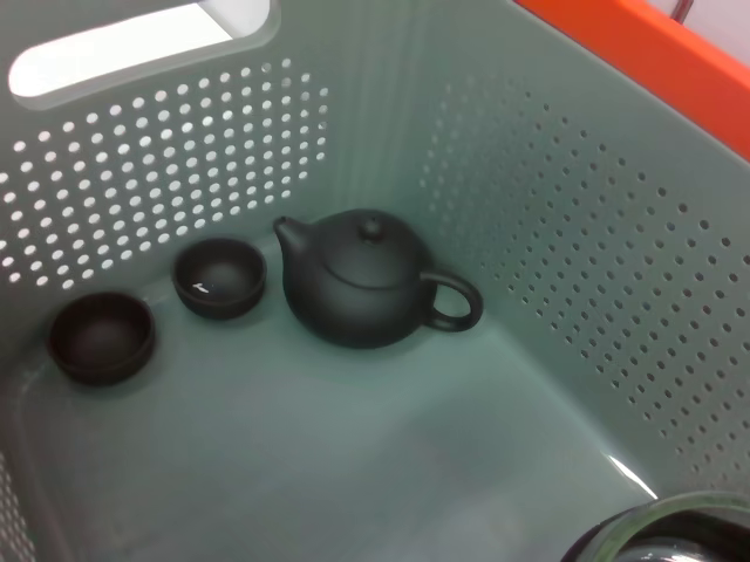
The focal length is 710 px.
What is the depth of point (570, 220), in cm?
31.4
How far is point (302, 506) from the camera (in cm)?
31.3
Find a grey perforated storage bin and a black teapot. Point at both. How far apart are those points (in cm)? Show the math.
Grey perforated storage bin: at (266, 444), depth: about 32.9 cm
Black teapot: at (363, 280), depth: about 33.8 cm
Difference in the image plane: about 8.8 cm
Depth difference = 33.8 - 32.9 = 0.9 cm
Straight-line distance = sqrt(difference in the image plane^2 + depth difference^2) = sqrt(8.8^2 + 0.9^2) = 8.8 cm
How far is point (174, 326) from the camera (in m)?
0.36
